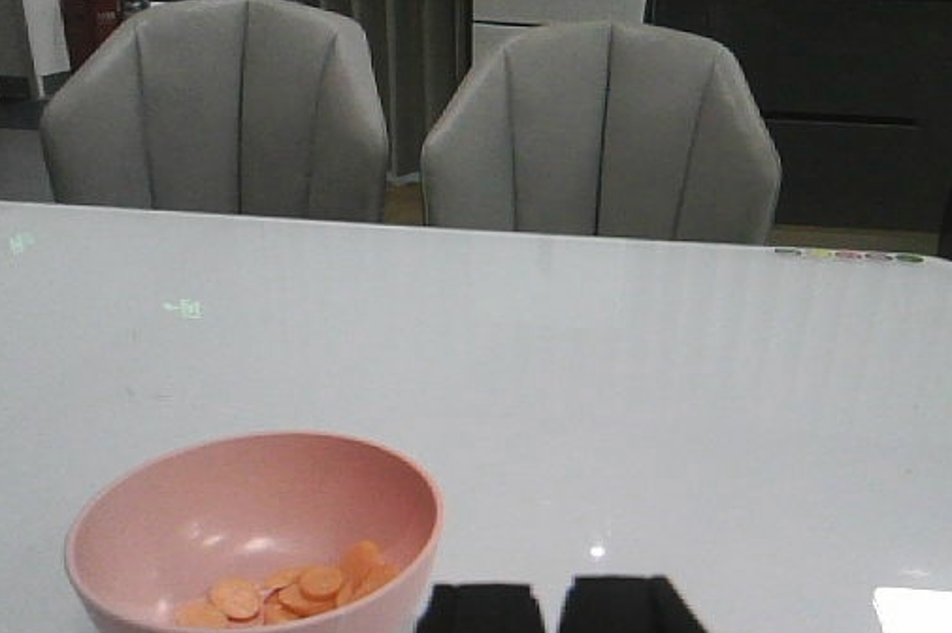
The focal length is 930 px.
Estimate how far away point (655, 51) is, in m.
1.30
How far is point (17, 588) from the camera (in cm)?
40.0
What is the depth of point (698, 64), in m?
1.28
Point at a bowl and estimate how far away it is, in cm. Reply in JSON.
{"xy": [244, 507], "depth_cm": 40.9}
